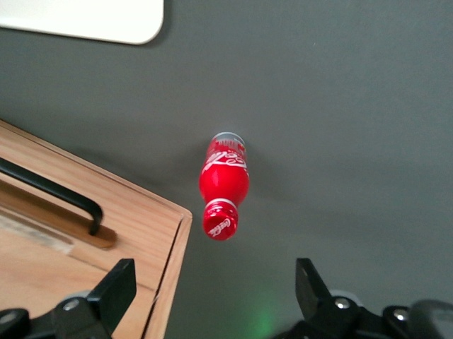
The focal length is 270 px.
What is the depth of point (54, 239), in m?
0.251
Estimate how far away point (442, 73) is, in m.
0.345
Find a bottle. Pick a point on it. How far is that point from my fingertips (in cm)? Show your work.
Where the fingertips would meet: pixel (212, 263), depth ≈ 15.5 cm
Bottle: pixel (224, 176), depth ≈ 25.9 cm
Forward = object depth - fingertip depth = 25.9 - 15.5 = 10.4 cm
Right of the fingertips ≈ 0.4 cm
Down from the fingertips ≈ -4.7 cm
Straight-line distance = sqrt(forward^2 + right^2 + down^2) = sqrt(10.4^2 + 0.4^2 + (-4.7)^2) = 11.4 cm
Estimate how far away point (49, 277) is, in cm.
21.9
